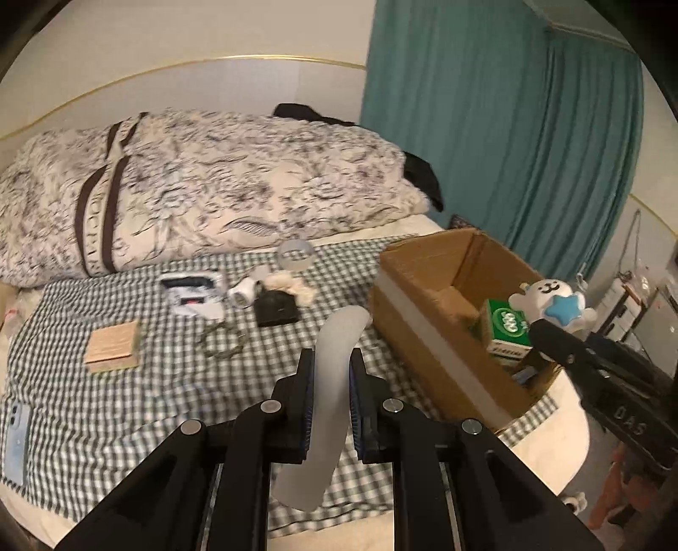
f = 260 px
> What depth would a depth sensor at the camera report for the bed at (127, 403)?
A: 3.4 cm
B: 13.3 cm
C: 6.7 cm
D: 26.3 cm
D
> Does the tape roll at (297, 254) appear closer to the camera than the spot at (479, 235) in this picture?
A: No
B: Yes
A
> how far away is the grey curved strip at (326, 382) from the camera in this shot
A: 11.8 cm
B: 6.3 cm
A
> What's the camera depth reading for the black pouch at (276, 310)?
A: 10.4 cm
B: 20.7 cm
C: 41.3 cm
C
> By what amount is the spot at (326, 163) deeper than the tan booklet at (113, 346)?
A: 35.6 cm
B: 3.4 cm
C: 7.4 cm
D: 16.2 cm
A
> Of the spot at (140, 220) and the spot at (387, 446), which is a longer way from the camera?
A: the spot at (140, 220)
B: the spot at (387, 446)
A
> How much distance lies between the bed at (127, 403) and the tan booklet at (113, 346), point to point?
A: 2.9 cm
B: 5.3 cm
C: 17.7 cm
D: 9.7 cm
D
